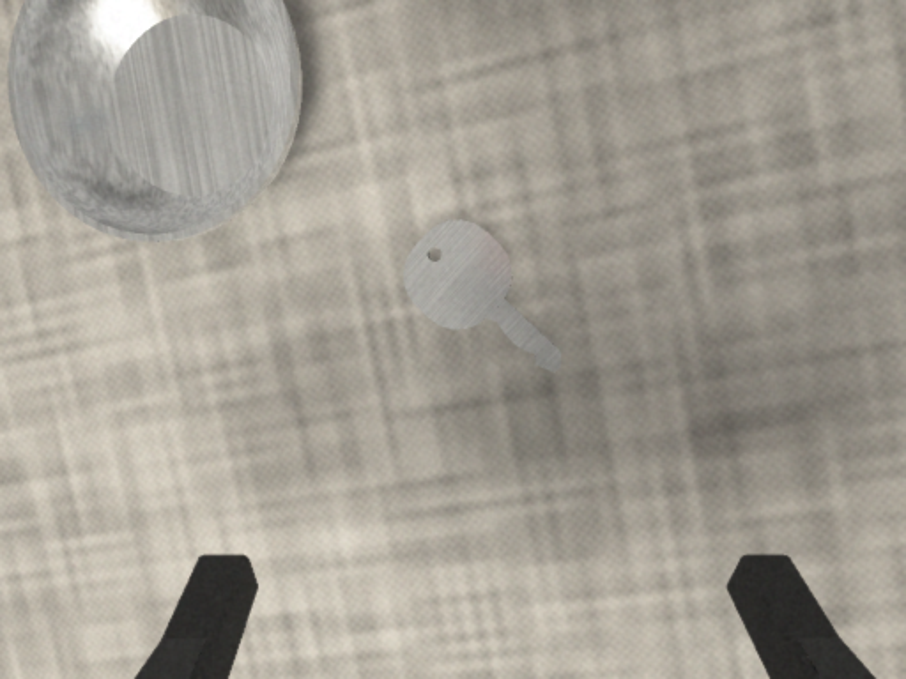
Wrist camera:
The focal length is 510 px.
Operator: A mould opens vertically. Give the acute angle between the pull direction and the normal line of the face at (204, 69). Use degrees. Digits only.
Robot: 0
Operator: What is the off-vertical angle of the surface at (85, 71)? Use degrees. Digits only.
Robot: 50
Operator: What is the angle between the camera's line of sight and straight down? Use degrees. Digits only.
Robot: 9
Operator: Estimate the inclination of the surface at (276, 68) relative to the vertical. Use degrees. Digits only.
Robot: 52
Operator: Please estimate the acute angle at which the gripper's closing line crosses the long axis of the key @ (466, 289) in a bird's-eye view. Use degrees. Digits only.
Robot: 43
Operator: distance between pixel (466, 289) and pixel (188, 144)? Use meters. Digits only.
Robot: 0.091
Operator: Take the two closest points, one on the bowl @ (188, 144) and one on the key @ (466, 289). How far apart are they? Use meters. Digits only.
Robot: 0.039
